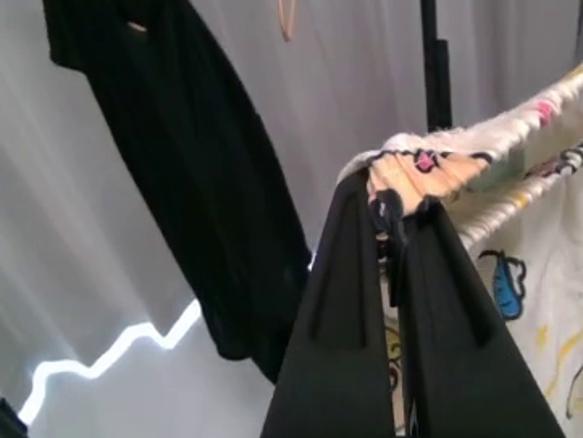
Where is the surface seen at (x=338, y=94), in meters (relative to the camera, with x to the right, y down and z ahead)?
(0.115, -0.306, 1.279)

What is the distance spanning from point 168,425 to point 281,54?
84.7 cm

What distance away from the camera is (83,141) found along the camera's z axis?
3.526ft

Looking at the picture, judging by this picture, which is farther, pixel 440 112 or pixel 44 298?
pixel 44 298

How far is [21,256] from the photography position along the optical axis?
1.146 m

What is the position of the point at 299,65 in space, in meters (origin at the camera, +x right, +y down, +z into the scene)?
(0.019, -0.352, 1.194)

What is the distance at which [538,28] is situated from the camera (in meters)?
1.398

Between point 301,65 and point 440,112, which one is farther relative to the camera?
point 301,65

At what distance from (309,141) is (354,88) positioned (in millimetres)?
174

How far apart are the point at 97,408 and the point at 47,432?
0.373 feet

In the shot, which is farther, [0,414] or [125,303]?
[125,303]

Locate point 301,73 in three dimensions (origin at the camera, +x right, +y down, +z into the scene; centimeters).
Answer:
(2.3, -33.6, 120.6)

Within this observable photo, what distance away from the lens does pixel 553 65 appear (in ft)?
4.955

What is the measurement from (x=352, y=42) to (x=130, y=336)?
35.50 inches

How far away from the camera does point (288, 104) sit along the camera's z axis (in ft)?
4.058

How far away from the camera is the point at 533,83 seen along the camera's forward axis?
1.522 m

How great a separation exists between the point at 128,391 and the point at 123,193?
458 mm

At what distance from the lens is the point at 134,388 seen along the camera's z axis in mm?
1251

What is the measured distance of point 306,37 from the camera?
116.3cm

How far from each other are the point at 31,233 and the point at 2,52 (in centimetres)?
37.8

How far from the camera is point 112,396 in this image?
4.088ft
